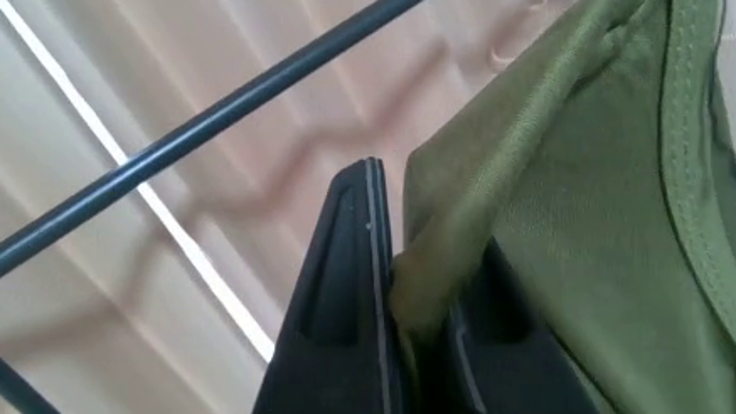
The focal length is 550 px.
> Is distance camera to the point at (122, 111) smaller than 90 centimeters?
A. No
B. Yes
B.
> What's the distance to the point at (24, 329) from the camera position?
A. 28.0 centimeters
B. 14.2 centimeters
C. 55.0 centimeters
C.
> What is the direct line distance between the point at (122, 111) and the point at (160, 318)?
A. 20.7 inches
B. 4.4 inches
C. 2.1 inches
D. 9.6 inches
D.
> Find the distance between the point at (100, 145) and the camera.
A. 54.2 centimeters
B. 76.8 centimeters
A.
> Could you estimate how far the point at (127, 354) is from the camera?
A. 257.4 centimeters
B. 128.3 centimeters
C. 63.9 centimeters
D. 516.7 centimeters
C.
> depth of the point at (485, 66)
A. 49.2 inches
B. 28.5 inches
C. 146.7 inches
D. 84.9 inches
B.
